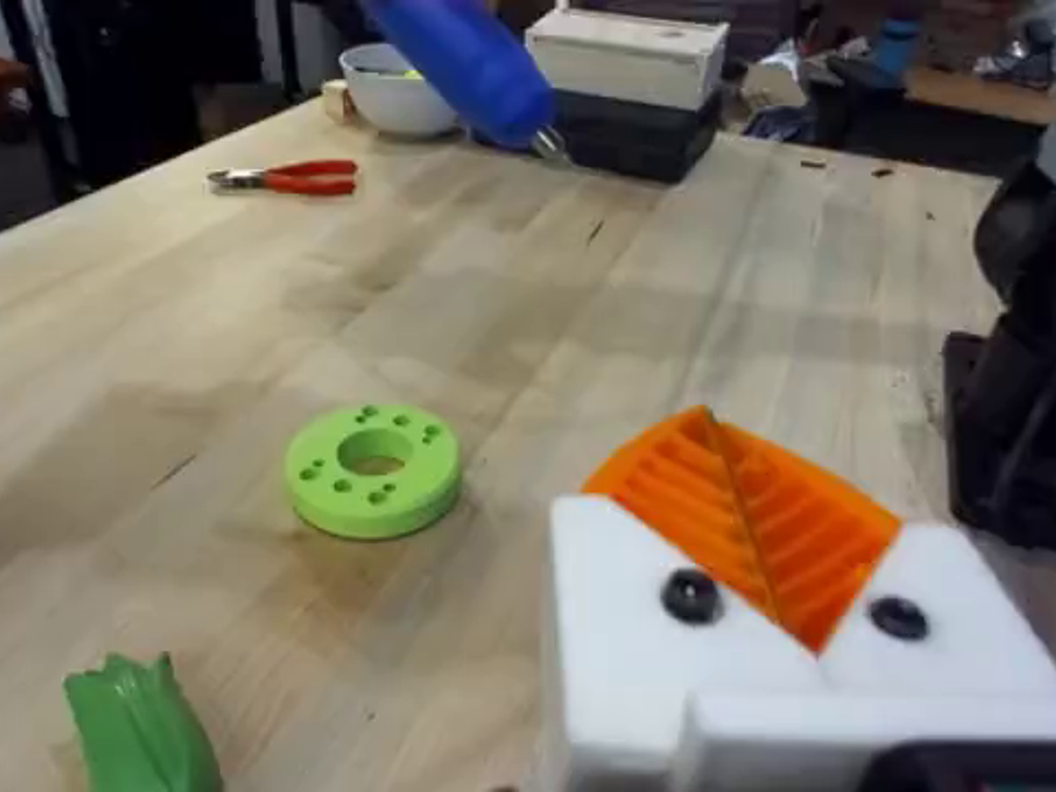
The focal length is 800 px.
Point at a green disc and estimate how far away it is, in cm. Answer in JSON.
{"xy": [375, 454], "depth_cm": 42.6}
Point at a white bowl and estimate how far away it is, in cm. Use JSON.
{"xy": [403, 108], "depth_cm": 81.7}
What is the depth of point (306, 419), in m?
0.46
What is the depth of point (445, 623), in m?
0.35
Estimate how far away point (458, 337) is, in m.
0.54
